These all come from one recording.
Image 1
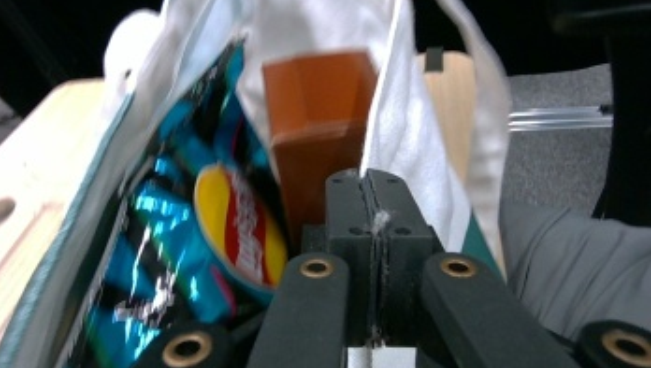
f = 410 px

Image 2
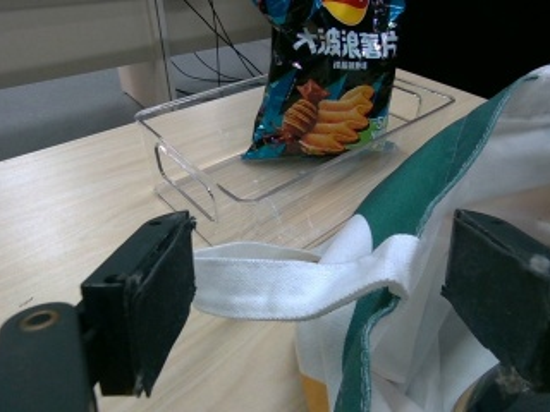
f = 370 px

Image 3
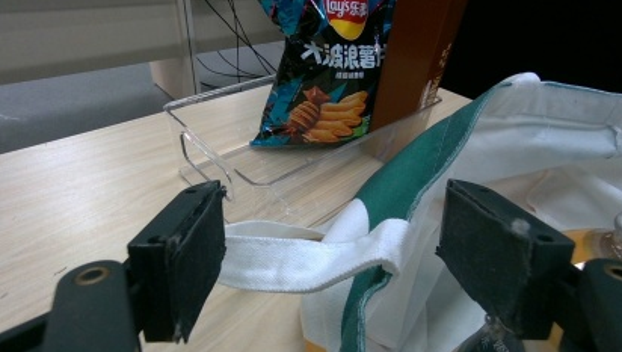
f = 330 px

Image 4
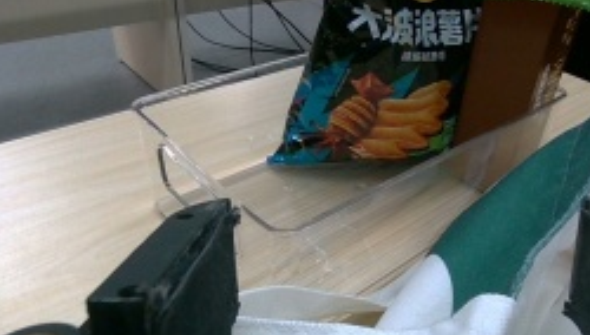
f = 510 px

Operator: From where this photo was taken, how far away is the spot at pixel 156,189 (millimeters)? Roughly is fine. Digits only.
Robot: 377
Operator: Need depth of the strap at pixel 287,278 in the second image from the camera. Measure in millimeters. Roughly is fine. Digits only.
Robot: 127
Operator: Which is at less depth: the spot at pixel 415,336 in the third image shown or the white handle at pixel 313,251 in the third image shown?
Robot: white handle at pixel 313,251 in the third image shown
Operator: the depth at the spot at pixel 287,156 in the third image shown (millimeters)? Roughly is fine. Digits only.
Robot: 389
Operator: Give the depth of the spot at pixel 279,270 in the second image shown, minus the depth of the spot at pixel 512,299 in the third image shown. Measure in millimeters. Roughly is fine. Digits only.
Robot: 60
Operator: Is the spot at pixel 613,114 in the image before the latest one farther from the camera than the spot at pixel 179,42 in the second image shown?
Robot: no
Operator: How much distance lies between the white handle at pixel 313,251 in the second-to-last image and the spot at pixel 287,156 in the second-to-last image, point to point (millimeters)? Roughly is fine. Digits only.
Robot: 271
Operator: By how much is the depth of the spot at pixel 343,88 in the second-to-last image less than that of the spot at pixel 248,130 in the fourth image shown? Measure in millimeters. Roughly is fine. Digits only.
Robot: 97
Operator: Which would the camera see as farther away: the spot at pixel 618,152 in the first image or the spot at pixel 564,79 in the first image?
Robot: spot at pixel 564,79 in the first image
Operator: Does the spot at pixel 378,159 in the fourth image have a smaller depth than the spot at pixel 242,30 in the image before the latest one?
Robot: yes
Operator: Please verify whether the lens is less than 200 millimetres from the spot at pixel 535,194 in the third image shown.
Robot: no
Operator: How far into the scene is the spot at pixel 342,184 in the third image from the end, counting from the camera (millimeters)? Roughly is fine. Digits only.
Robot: 369
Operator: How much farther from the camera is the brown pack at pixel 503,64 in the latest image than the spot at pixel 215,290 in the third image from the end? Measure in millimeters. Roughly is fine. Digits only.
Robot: 190
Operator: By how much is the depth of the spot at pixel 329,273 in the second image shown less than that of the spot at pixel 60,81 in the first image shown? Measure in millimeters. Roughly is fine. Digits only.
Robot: 1180
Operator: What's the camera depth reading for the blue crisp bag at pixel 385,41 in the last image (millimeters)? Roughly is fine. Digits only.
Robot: 320
